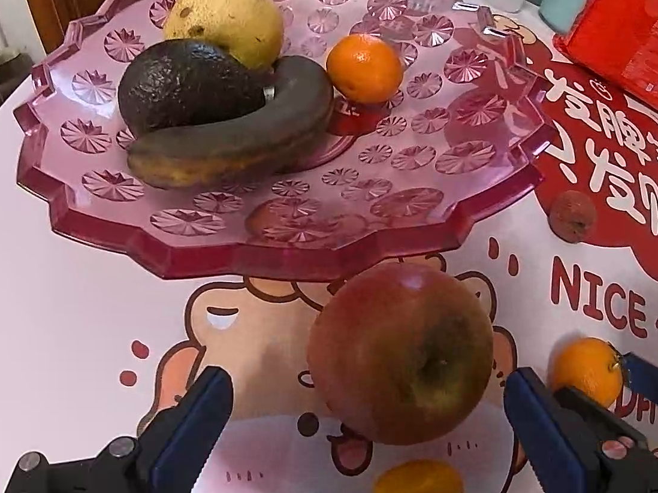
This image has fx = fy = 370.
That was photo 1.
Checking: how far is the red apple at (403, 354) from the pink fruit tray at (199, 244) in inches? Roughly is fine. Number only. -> 3
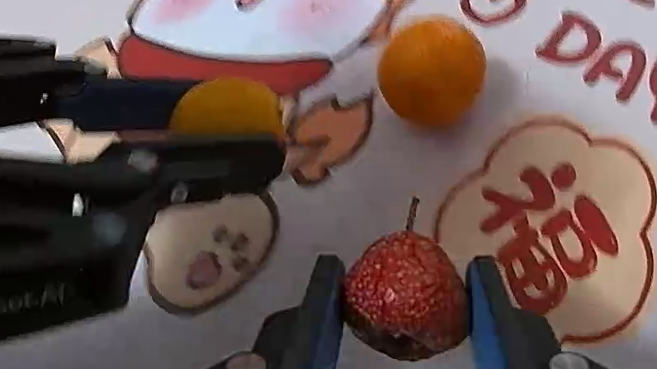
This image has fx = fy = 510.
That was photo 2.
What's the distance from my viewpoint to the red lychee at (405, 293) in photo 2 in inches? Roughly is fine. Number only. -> 4
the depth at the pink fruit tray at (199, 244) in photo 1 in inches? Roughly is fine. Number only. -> 4
